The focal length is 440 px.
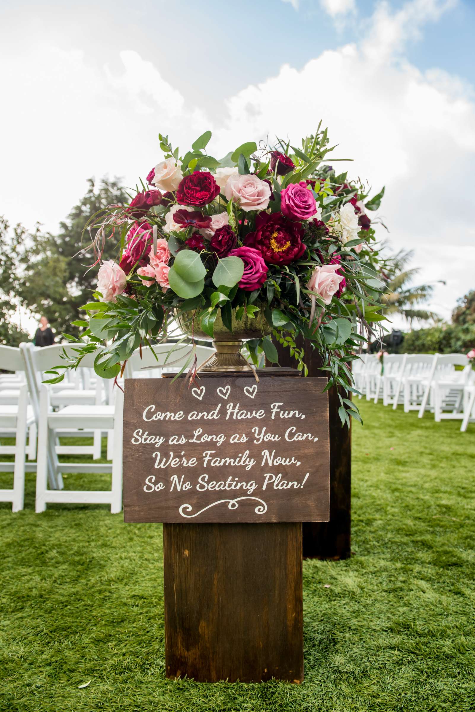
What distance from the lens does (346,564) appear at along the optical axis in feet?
6.31

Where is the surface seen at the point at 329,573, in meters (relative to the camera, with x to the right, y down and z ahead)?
(0.38, 0.91, 1.83)

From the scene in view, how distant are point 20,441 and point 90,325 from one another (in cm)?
172

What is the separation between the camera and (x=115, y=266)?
1081 mm

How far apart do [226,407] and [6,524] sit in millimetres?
1851

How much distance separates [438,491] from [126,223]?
281cm

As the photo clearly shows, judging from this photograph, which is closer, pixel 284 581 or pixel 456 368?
pixel 284 581

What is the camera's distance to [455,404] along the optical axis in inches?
286

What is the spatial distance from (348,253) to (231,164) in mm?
370

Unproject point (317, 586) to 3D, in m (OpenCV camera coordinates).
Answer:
(0.32, 0.91, 1.73)

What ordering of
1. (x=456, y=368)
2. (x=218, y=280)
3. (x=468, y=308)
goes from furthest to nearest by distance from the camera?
(x=468, y=308) → (x=456, y=368) → (x=218, y=280)

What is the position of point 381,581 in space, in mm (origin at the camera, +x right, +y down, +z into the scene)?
(582, 913, 1776)

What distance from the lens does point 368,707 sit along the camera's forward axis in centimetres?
110

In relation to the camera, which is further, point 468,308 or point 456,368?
point 468,308

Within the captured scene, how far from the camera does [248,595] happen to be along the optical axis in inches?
45.7

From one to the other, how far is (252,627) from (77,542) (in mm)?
1262

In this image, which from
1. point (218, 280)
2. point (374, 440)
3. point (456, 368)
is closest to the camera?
point (218, 280)

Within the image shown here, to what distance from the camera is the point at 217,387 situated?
3.67 ft

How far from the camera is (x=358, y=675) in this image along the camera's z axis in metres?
1.22

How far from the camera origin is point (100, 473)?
3.46 m

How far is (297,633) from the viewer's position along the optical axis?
1169 mm

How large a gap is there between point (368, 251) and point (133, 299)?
776mm

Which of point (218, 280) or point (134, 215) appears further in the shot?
point (134, 215)
